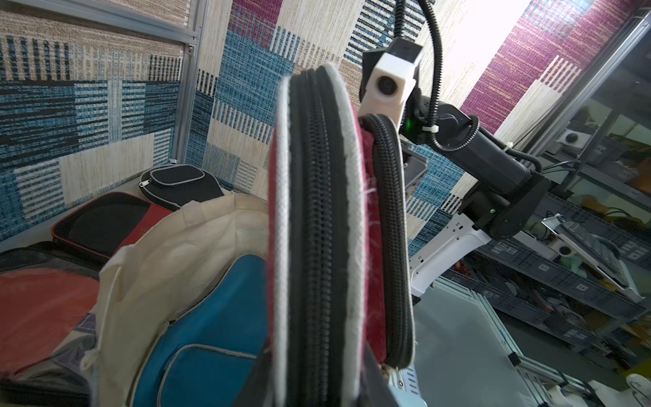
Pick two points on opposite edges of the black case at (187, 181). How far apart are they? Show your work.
Real size ≈ 19.4 cm
Opposite edges: (144, 195), (212, 174)
Apparent size = √((212 − 144)² + (195 − 174)²) = 71 px
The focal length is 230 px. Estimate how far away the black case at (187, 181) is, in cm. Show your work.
Distance = focal length × real size / apparent size = 230 × 19.4 / 71 = 62.8 cm
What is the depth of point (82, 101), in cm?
45.4
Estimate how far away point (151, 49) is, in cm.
55.7
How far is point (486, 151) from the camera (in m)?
0.368
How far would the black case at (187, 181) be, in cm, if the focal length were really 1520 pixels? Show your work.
Distance = focal length × real size / apparent size = 1520 × 19.4 / 71 = 415.3 cm
